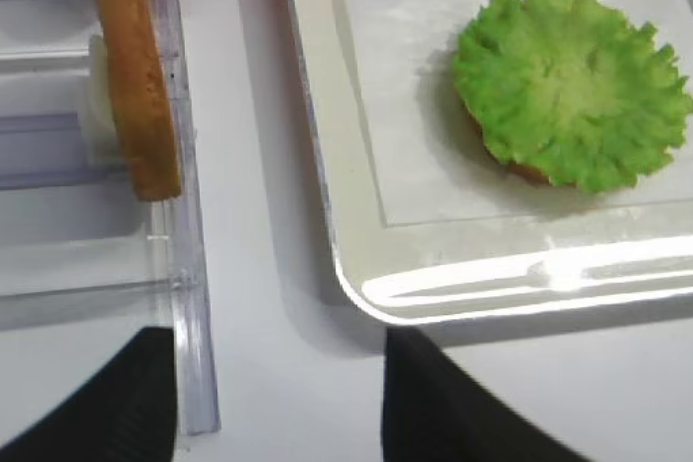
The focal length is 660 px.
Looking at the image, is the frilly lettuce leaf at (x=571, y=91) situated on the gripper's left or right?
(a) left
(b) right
(b) right

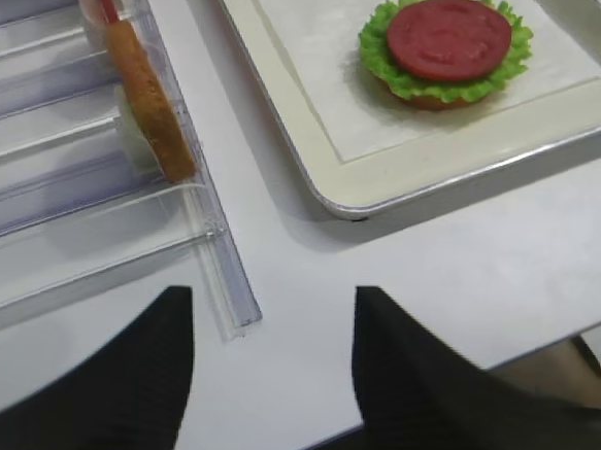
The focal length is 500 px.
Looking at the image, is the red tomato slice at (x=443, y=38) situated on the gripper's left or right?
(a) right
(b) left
(a) right

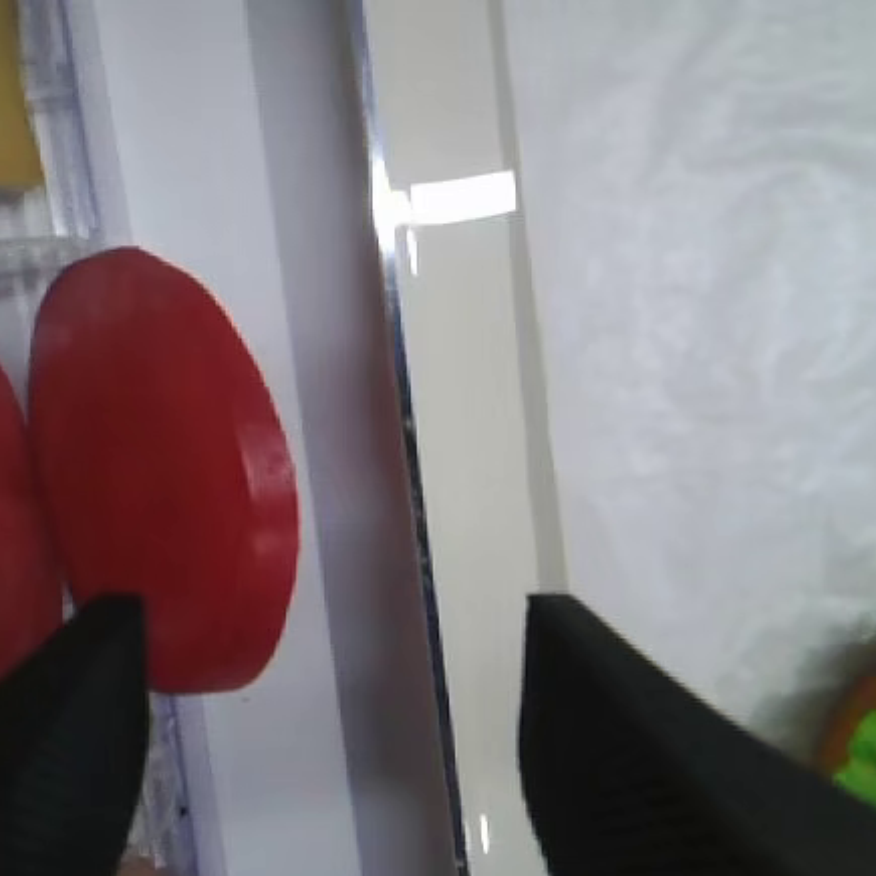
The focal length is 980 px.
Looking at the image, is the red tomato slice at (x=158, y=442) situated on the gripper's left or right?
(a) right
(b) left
(b) left

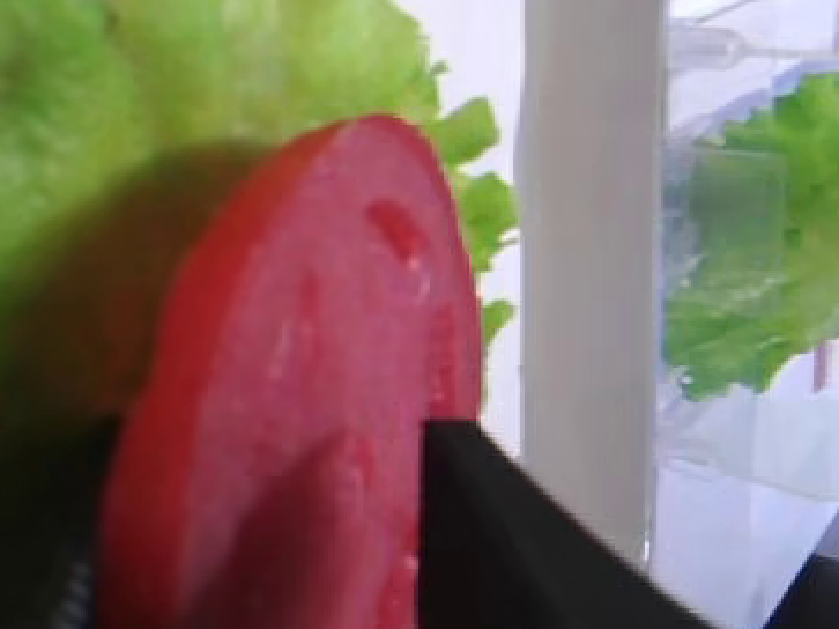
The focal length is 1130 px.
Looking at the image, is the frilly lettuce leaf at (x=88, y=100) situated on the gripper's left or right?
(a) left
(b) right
(a) left

